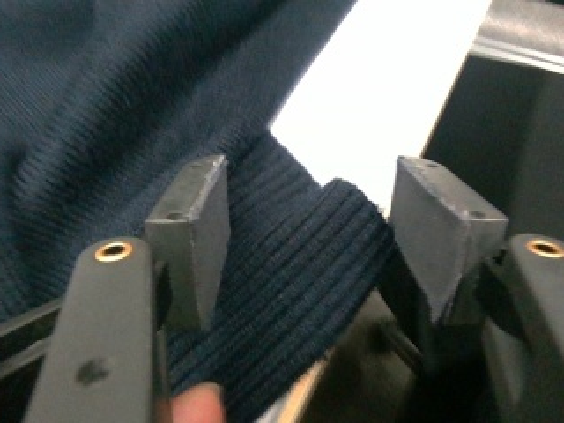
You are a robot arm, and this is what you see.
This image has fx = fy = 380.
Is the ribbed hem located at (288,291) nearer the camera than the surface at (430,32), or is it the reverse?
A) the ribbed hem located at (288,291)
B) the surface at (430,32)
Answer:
A) the ribbed hem located at (288,291)
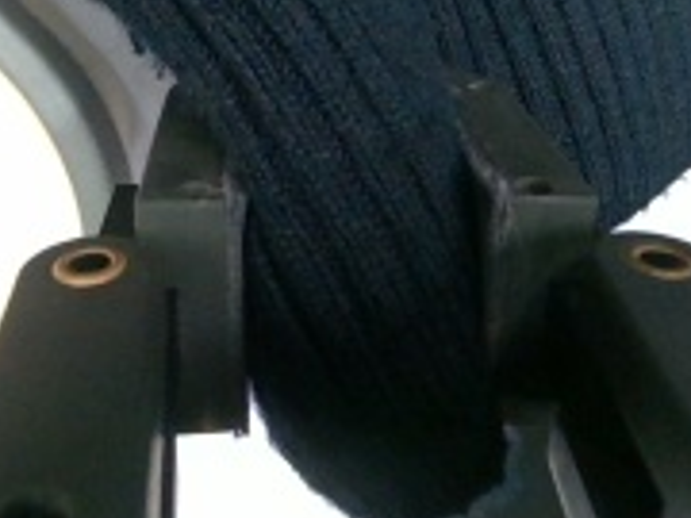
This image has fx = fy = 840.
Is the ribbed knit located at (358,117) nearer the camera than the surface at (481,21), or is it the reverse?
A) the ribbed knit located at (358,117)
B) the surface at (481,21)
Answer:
A) the ribbed knit located at (358,117)
